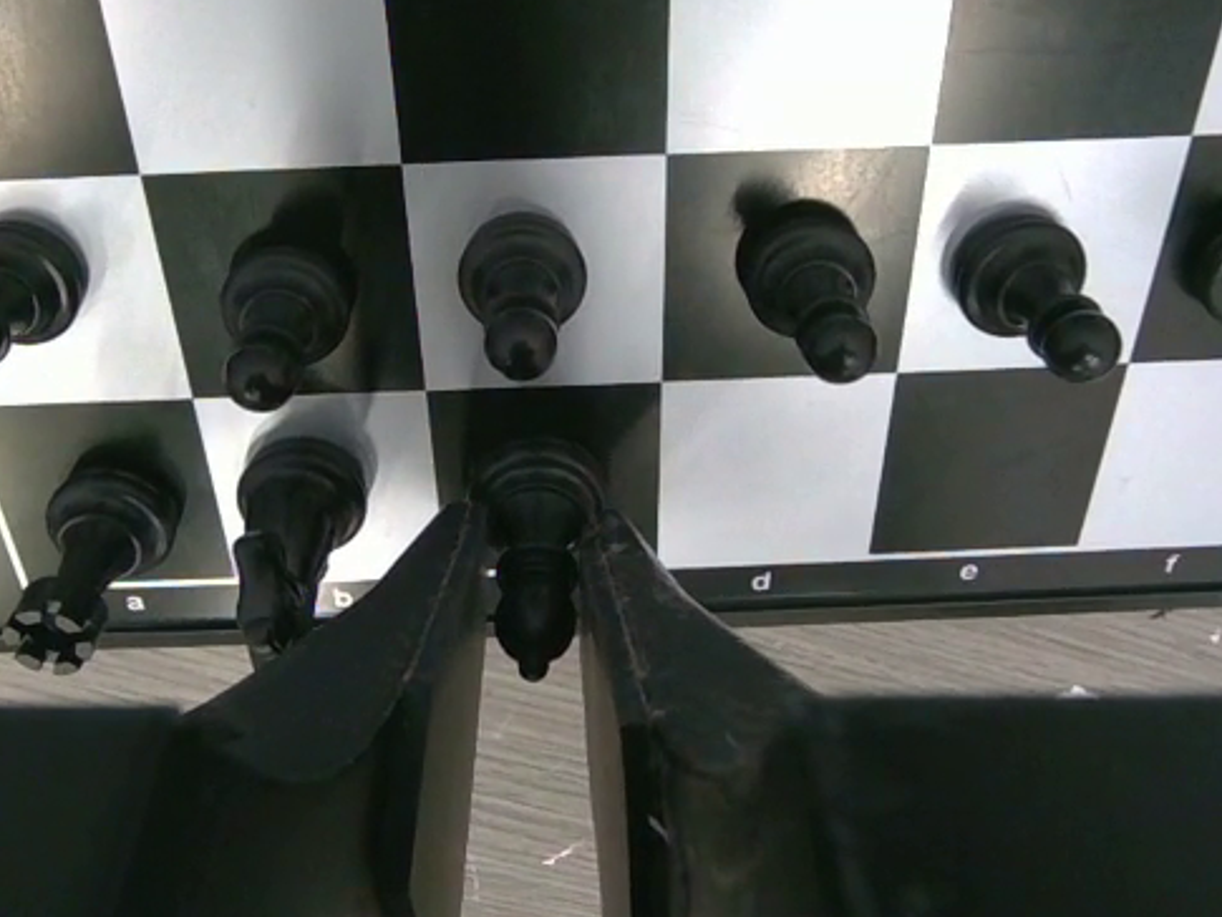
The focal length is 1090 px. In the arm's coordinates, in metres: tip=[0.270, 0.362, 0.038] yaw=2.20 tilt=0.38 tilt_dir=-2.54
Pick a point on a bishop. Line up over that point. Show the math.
Bishop: pixel (535, 510)
Spot straight below the gripper: (526, 528)
Gap right in the image: about 0.002 m
Gap up in the image: about 0.005 m
Image right, in the arm's axes = (cos(yaw), sin(yaw)) = (cos(2.20), sin(2.20)) = (-0.589, 0.808)
Image up, in the arm's axes = (-sin(yaw), cos(yaw)) = (-0.808, -0.589)
Move = gap right * image right + gap up * image up = 0.002 * (-0.589, 0.808) + 0.005 * (-0.808, -0.589) = (-0.005, -0.001) m
Goal = tip + move = (0.270, 0.362) + (-0.005, -0.001) = (0.265, 0.361) m
Length of the move = sqrt((-0.005)^2 + (-0.001)^2) = 0.005 m
Lined up already (within 0.02 m)? 0.005 < 0.02, so yes
